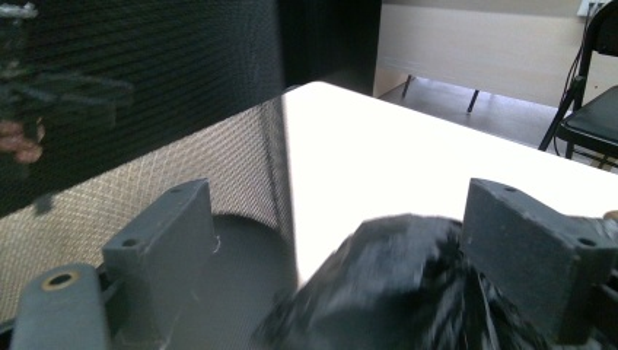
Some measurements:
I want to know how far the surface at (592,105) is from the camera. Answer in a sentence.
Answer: The surface at (592,105) sits 3.1 feet from the camera.
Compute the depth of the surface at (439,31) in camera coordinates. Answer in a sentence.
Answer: The surface at (439,31) sits 5.0 feet from the camera.
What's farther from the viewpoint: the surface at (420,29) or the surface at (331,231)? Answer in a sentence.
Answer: From the camera's viewpoint, the farther of the surface at (420,29) and the surface at (331,231) is the surface at (420,29).
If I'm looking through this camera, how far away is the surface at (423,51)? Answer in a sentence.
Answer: The depth of the surface at (423,51) is 5.3 feet.
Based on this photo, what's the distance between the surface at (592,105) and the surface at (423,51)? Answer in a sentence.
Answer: The surface at (592,105) and the surface at (423,51) are 2.8 feet apart.
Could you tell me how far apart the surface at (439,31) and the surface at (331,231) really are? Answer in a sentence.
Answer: From the surface at (439,31) to the surface at (331,231) it is 5.0 feet.
